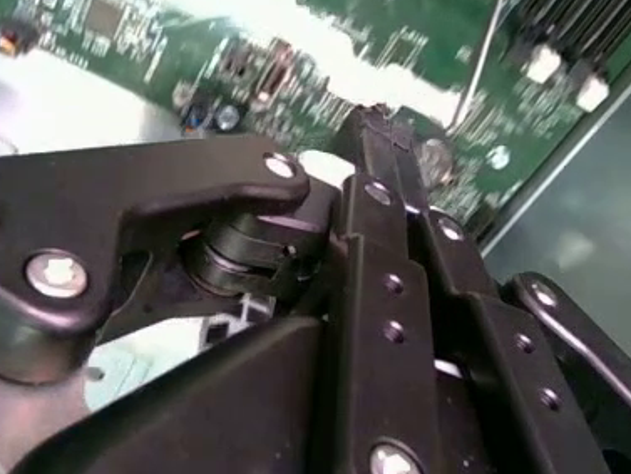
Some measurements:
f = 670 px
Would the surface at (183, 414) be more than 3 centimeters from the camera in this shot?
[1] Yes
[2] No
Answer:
1
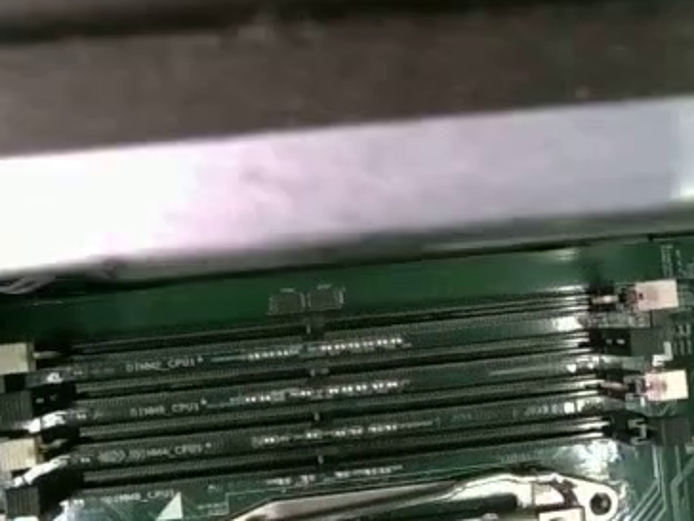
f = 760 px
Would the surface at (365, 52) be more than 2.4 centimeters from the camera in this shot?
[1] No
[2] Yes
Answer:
2
